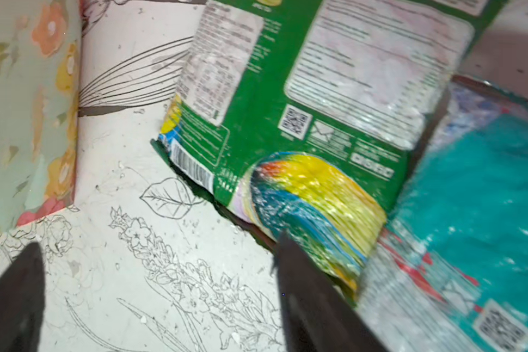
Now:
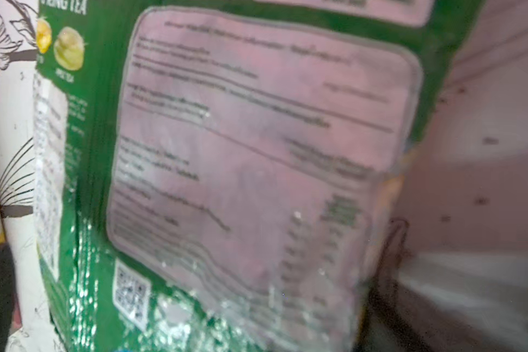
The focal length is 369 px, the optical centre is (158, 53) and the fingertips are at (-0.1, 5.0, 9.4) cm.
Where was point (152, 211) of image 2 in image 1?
[322, 79]
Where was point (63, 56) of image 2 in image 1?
out of view
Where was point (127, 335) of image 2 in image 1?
[286, 143]
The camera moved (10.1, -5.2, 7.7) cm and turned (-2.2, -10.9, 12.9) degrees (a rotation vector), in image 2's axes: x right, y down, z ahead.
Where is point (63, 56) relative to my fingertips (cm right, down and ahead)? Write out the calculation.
In image 1: out of view, so can't triangulate
Depth ≈ 10.7 cm
Right of the camera = (x − centre x) × depth / focal length = (63 − 158) × 10.7 / 369 = -2.8 cm
Down from the camera = (y − centre y) × depth / focal length = (56 − 53) × 10.7 / 369 = 0.1 cm
Offset = (right, down, depth) − fingertips = (-2.8, 0.1, 10.7) − (-0.1, 5.0, 9.4) = (-2.7, -4.9, 1.3) cm
Is that point where the fingertips would close? no
